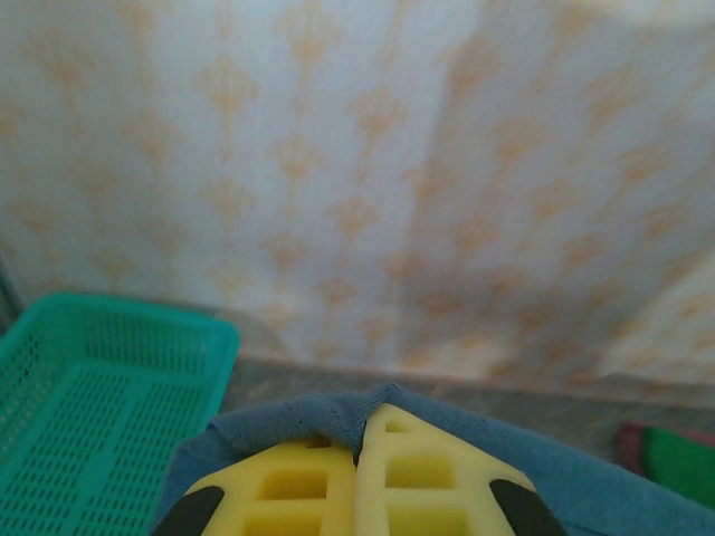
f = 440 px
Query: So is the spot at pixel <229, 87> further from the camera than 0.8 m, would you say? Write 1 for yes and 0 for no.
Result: 0
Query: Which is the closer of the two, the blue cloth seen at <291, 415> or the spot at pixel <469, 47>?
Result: blue cloth seen at <291, 415>
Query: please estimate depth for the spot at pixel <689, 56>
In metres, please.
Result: 0.383
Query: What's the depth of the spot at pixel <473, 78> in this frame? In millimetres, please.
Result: 396
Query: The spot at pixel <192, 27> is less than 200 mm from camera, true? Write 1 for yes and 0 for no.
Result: 0
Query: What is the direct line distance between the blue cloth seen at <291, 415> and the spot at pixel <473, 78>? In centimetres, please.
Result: 39.3
